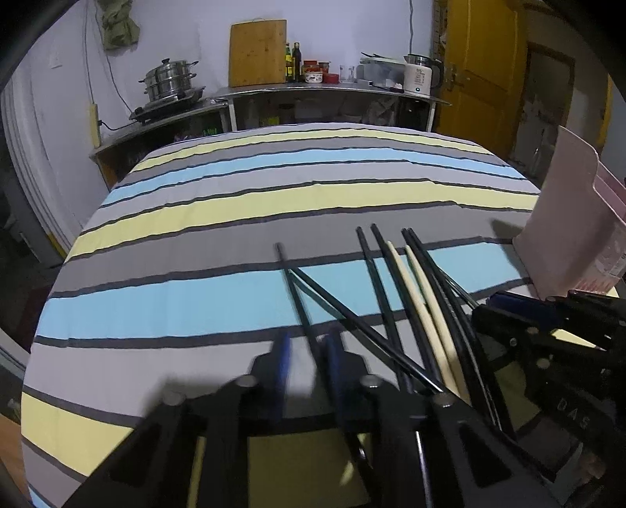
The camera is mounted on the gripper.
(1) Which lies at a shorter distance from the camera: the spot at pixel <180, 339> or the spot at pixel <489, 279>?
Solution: spot at pixel <180, 339>
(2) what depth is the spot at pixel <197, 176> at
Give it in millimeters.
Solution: 254
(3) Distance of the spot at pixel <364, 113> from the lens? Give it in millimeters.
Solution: 1203
